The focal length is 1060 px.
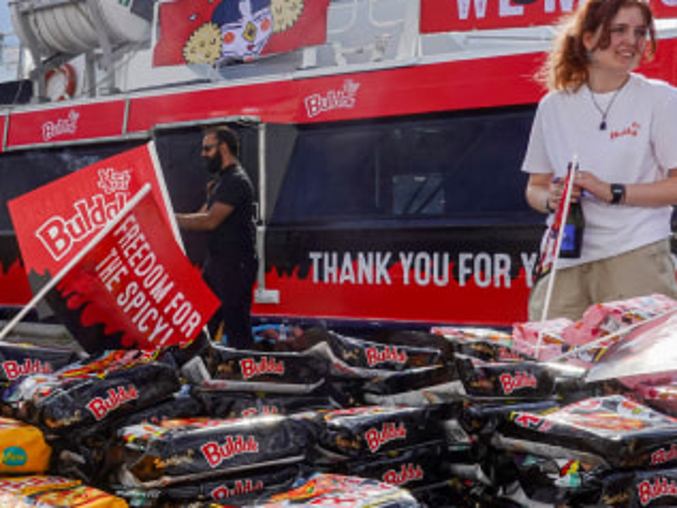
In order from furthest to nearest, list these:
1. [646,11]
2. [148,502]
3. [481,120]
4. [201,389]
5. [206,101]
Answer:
[206,101] → [481,120] → [646,11] → [201,389] → [148,502]

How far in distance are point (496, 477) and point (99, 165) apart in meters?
1.21

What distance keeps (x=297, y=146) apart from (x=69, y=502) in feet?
23.5

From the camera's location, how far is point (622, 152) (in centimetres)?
344

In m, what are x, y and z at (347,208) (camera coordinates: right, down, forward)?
(0.05, -0.35, 8.40)

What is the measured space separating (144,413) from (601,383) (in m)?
0.96

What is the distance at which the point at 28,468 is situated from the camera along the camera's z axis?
1831 mm

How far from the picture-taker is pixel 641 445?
1868 millimetres

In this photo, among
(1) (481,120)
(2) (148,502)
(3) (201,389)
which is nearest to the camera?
(2) (148,502)

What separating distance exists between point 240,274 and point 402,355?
5219 millimetres

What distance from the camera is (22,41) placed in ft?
38.5

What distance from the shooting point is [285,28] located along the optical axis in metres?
9.04

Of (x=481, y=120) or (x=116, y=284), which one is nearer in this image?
(x=116, y=284)

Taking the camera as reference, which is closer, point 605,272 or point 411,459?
point 411,459

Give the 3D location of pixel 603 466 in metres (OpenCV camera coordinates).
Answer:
(0.44, 0.36, 1.83)

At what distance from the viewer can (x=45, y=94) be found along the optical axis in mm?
11726

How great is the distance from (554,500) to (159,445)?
68 cm

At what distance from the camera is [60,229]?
96.1 inches

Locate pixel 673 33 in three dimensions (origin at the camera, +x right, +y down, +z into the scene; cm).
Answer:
(211, -140, 731)

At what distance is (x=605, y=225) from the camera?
346 centimetres

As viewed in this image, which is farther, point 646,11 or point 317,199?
point 317,199

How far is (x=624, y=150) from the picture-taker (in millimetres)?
3435

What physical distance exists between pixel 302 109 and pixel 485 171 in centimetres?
170
